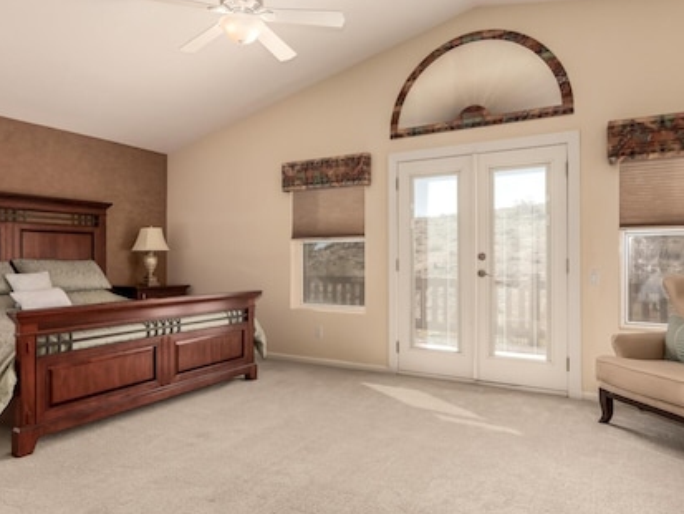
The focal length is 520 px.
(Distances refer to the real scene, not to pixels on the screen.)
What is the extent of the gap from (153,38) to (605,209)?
3.71 m

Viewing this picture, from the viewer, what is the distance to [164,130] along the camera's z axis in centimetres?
563

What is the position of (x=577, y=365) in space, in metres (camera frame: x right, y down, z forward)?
(1.81, 0.83, 4.06)

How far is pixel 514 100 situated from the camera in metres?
4.35

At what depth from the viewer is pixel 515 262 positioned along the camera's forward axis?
4314 mm

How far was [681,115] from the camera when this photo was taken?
3615mm

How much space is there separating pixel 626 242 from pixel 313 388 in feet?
8.78

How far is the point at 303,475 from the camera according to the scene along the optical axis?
101 inches

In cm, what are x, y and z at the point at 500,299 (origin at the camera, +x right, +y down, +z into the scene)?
(133, 35, 438)

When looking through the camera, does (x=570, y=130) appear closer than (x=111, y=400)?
No

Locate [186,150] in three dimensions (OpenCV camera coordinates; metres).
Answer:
(-1.88, -1.29, 6.16)

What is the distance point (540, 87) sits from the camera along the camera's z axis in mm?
4243

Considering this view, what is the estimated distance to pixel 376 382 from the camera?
14.8 ft

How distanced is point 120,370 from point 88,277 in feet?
6.35

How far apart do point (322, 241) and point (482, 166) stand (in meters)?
1.79

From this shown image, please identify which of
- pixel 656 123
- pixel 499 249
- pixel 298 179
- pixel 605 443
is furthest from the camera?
pixel 298 179

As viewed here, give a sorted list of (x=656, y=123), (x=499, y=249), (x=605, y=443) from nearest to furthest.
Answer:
(x=605, y=443) < (x=656, y=123) < (x=499, y=249)

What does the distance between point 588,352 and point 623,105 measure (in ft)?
6.17

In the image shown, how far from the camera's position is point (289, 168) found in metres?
5.32

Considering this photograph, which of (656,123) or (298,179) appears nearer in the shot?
(656,123)

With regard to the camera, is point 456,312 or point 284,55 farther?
point 456,312

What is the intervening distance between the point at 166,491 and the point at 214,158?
4.26 m

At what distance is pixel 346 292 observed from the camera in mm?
5246
